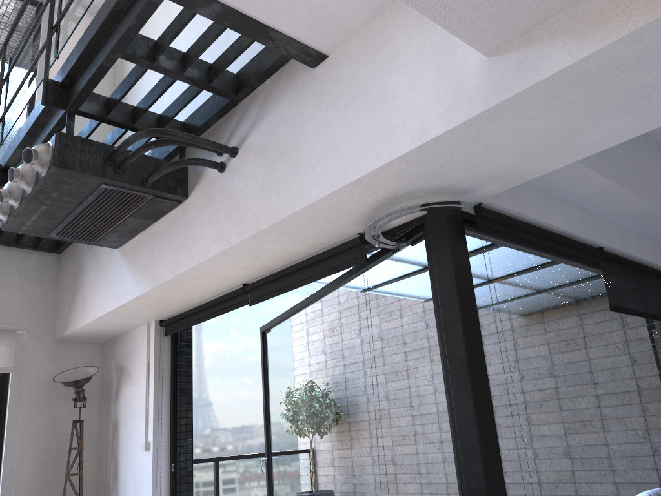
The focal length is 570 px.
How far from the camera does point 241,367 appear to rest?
4192cm

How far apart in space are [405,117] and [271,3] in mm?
665

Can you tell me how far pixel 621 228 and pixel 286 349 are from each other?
7.77 feet

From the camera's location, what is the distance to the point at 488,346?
2487mm

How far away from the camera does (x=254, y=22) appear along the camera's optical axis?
7.24ft

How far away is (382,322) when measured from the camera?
295 cm

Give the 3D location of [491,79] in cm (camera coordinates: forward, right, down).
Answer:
(179, 50, -55)

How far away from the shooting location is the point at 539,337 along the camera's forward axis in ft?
9.21

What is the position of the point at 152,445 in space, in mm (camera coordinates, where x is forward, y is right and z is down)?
(3965, -1236, 1310)

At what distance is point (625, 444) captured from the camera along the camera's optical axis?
3.11 meters

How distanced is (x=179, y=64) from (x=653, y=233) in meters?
3.12

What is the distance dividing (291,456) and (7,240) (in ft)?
9.31

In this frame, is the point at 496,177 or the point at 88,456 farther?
the point at 88,456

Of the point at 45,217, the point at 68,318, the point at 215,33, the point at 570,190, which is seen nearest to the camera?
the point at 215,33

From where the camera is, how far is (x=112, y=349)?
4736mm

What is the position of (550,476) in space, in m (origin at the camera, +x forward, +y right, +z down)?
(2.53, 0.97, 0.97)

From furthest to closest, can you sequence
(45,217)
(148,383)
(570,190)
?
(148,383) → (45,217) → (570,190)

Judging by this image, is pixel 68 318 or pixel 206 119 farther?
pixel 68 318

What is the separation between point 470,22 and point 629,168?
75.5 inches

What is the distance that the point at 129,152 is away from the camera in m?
3.06

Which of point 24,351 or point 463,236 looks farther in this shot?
point 24,351

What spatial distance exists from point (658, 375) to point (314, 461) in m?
2.29

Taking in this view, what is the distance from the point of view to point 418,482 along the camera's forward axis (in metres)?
2.58
